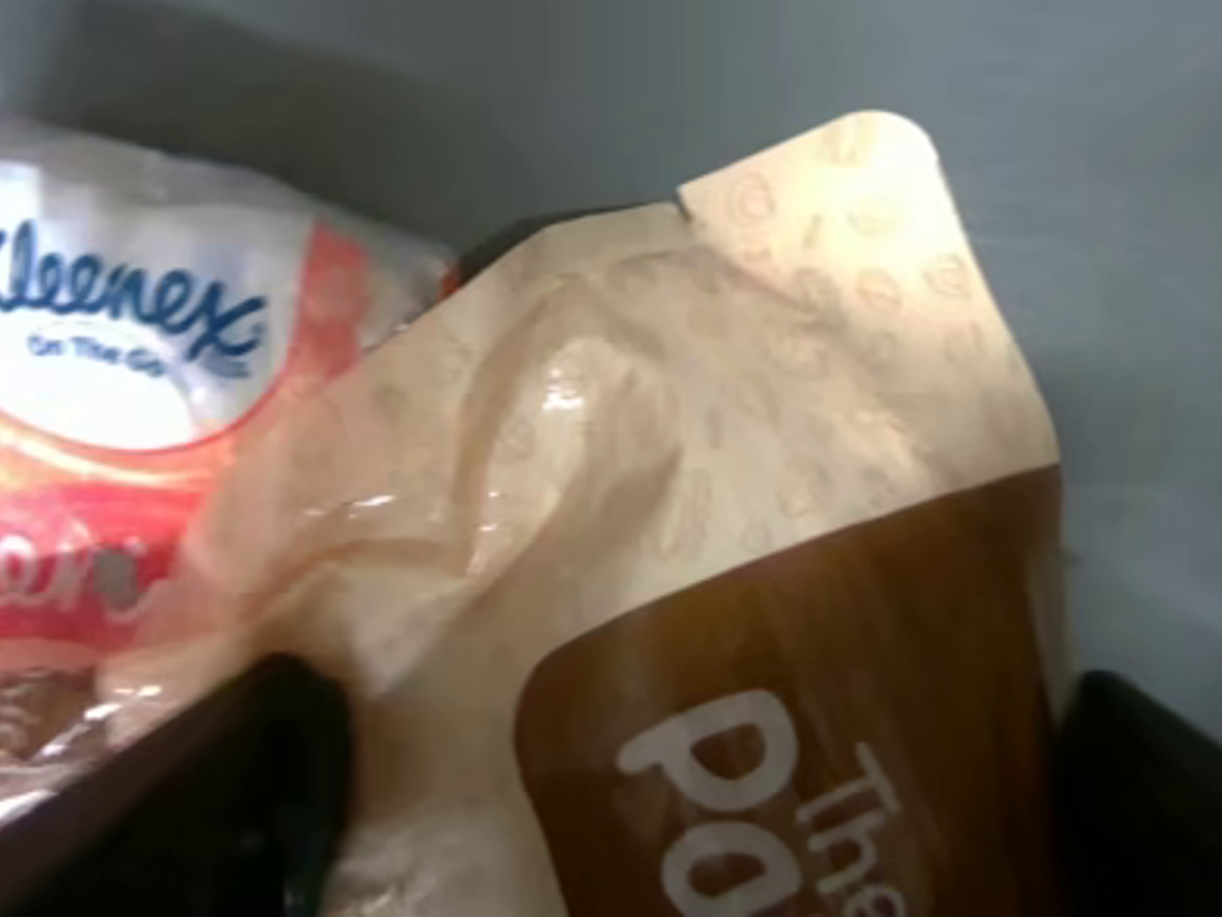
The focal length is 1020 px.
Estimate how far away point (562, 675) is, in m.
0.083
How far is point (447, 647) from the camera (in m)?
0.086
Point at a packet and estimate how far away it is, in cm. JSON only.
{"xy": [101, 297], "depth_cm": 8.7}
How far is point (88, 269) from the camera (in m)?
0.087
